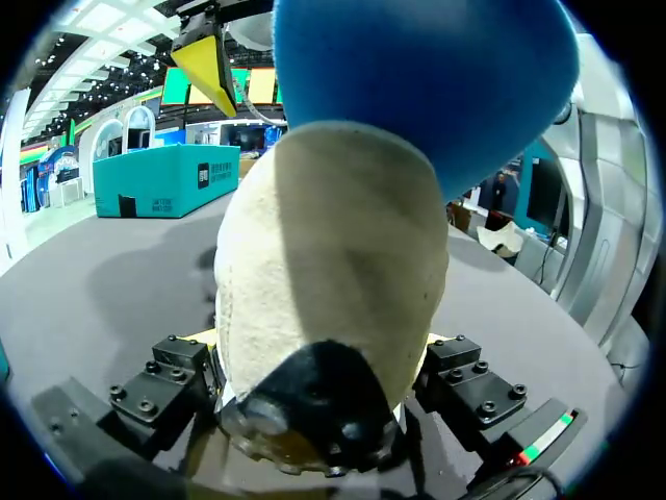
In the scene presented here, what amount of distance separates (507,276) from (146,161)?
65.2cm

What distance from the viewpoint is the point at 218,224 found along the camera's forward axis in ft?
1.106

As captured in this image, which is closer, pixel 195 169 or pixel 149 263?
pixel 149 263

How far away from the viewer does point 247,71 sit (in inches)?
143.54

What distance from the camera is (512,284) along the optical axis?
0.227 metres

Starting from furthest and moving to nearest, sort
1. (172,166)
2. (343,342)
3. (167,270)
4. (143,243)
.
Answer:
(172,166), (143,243), (167,270), (343,342)

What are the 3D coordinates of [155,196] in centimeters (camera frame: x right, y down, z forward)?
(-32.6, -10.2, 32.1)

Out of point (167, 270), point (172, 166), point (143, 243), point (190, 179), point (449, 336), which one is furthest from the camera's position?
point (190, 179)

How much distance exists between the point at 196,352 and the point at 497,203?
4.859 meters

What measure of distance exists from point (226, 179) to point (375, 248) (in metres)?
0.615

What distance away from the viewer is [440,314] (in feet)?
0.568

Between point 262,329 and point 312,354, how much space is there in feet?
0.043

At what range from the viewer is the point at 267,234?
0.051m

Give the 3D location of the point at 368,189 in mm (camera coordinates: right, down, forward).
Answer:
(11, -15, 52)

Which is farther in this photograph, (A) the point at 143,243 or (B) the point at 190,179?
(B) the point at 190,179

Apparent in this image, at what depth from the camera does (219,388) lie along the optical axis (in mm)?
69

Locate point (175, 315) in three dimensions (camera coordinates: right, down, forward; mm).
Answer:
(-117, 51, 137)

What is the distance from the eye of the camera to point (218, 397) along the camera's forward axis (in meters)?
0.066

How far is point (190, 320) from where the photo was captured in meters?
0.137

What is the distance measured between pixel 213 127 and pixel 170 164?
17.008 feet

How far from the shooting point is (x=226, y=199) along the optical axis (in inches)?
20.08

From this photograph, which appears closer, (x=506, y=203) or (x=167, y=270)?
(x=167, y=270)

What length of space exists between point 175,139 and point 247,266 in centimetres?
576.4
